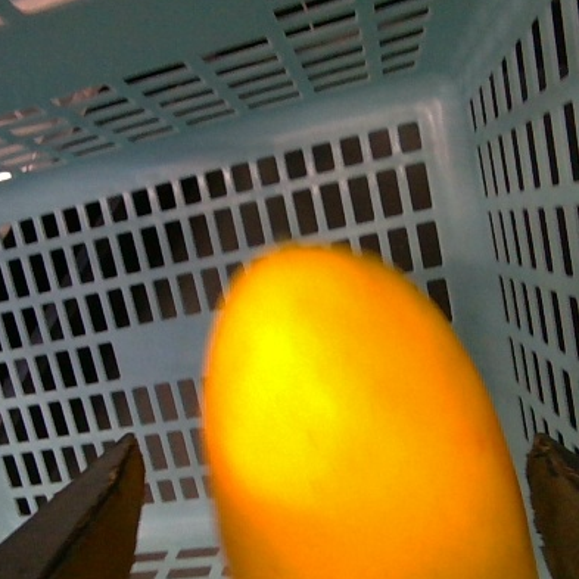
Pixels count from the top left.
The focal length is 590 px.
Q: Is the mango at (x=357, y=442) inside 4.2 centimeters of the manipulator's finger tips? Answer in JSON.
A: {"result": true}
